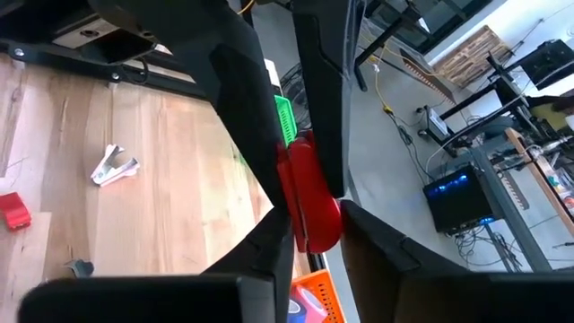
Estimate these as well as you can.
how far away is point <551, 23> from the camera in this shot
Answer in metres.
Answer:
3.74
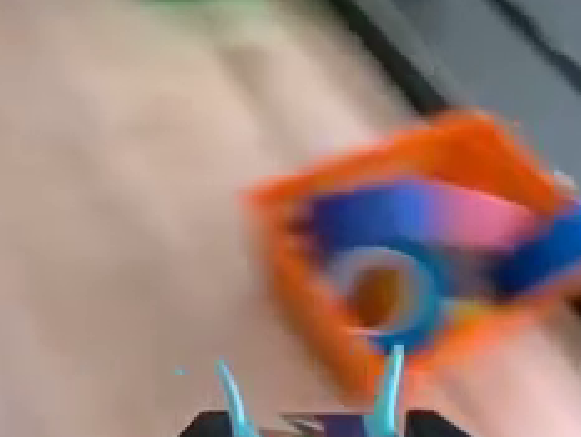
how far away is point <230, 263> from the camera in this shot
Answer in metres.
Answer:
0.42
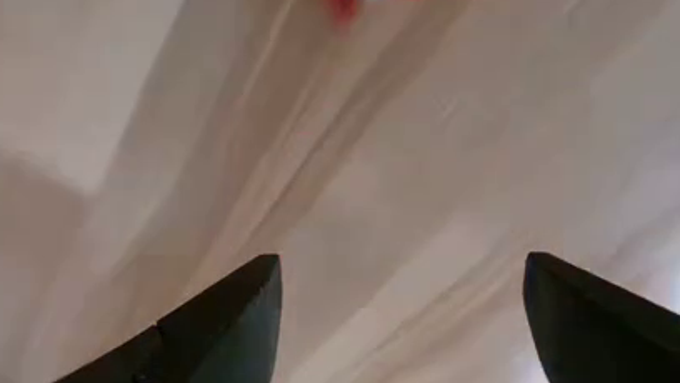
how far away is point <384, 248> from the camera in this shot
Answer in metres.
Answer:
0.17
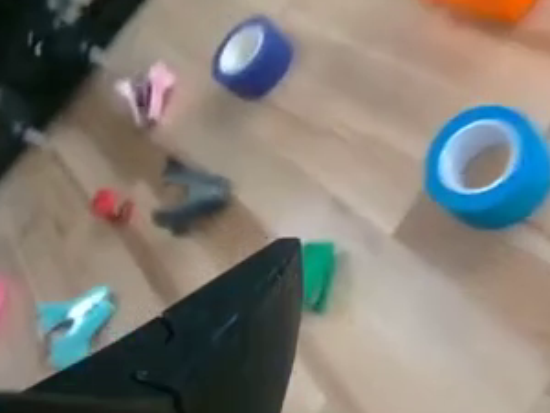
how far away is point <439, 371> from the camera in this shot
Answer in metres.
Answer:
0.28
